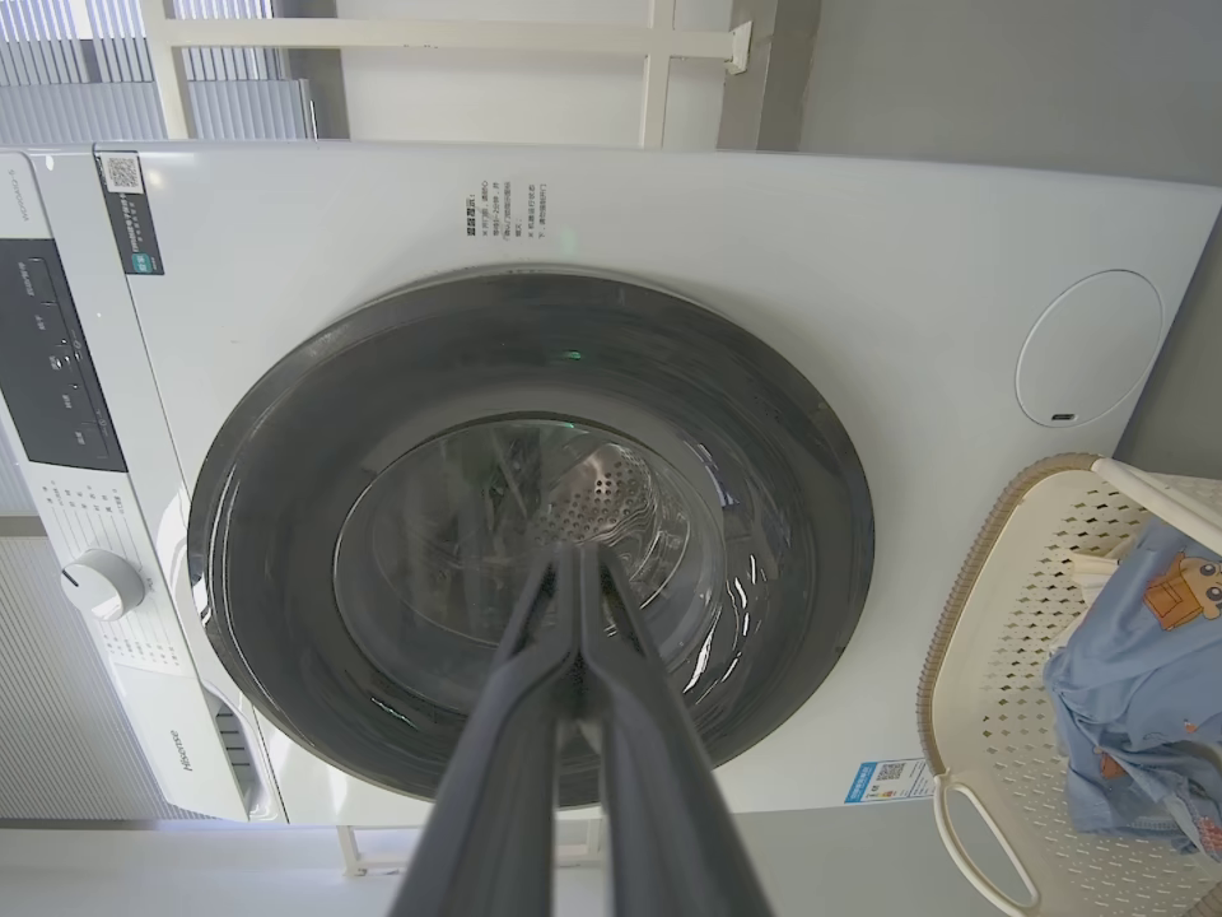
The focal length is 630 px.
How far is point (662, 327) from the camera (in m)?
0.329
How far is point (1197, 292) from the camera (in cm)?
39.7
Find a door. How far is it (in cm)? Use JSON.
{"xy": [280, 510], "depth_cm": 39.5}
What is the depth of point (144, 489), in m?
0.425
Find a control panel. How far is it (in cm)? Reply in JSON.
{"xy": [37, 357], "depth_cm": 38.5}
